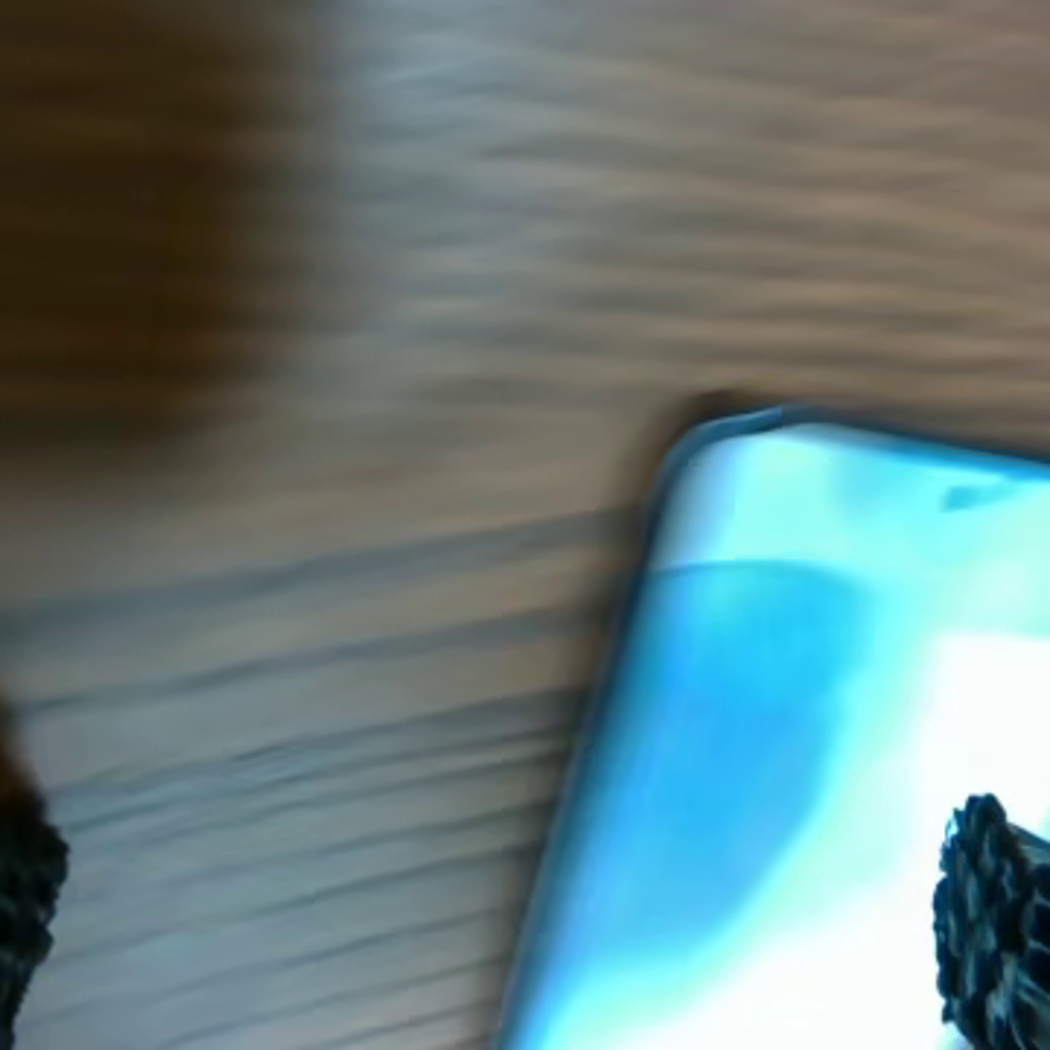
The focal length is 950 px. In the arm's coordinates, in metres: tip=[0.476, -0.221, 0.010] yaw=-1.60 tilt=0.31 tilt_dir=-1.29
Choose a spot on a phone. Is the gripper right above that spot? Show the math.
Phone: at (914, 596)
Where the gripper would land: (454, 767)
Error right in the image: about 0.055 m
Error up in the image: about 0.018 m
Image right, in the arm's axes = (cos(yaw), sin(yaw)) = (cos(-1.60), sin(-1.60)) = (-0.029, -1.000)
Image up, in the arm's axes = (-sin(yaw), cos(yaw)) = (1.000, -0.029)
Move = error right * image right + error up * image up = 0.055 * (-0.029, -1.000) + 0.018 * (1.000, -0.029) = (0.016, -0.056) m
New position = tip + move = (0.476, -0.221) + (0.016, -0.056) = (0.492, -0.277) m
Length of the move = sqrt(0.016^2 + (-0.056)^2) = 0.058 m
Lined up (within 0.02 m)? 0.058 >= 0.02, so no
